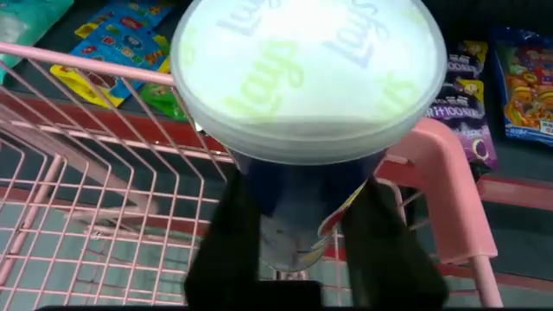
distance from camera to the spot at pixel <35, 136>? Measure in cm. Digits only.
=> 28.2
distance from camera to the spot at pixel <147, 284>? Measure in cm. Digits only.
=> 76.8
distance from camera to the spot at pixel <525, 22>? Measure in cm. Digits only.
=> 49.0
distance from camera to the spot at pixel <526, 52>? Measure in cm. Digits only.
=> 46.7
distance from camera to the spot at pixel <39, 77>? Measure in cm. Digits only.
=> 39.6
